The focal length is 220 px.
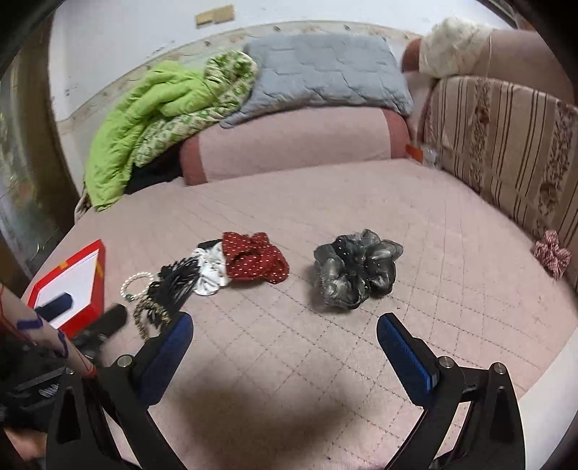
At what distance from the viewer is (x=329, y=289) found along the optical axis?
21.5 cm

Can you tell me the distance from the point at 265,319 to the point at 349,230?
204mm

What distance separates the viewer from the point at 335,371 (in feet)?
0.581

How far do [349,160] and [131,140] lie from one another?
2.615ft

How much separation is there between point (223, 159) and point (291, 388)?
66.3cm

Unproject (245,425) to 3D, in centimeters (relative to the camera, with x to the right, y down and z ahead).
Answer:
(-3.4, 15.0, 14.3)

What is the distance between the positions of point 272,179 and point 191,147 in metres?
0.319

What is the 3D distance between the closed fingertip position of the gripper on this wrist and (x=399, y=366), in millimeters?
72

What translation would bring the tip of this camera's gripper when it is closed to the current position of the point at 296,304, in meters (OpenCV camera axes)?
(0.011, 0.026, 0.120)

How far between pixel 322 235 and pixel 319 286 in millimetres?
142

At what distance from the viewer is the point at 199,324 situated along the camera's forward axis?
23.7 centimetres

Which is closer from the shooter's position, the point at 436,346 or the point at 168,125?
the point at 436,346

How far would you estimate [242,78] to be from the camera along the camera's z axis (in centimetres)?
54.3

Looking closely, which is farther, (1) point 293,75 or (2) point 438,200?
(1) point 293,75

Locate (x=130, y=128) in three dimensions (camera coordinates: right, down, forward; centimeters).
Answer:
(-58.7, -46.0, 59.7)

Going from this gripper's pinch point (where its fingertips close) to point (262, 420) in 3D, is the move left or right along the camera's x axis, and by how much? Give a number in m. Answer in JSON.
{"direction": "left", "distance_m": 0.020}

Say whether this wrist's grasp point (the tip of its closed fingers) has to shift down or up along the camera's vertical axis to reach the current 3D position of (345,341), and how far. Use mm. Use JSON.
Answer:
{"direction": "down", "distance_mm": 54}

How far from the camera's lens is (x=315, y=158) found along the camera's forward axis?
2.145 ft

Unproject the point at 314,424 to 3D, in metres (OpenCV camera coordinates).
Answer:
(0.024, 0.144, 0.141)

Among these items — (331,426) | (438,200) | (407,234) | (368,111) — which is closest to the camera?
(331,426)

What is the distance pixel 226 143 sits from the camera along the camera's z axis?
24.72 inches

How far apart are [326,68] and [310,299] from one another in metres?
0.731

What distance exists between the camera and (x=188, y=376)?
182mm

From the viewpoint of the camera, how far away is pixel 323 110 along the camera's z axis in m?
0.610

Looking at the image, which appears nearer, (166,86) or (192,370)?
(192,370)

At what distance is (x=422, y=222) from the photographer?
0.340 m

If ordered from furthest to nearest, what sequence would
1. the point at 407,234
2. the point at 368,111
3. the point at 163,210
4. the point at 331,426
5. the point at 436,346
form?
1. the point at 368,111
2. the point at 163,210
3. the point at 407,234
4. the point at 436,346
5. the point at 331,426
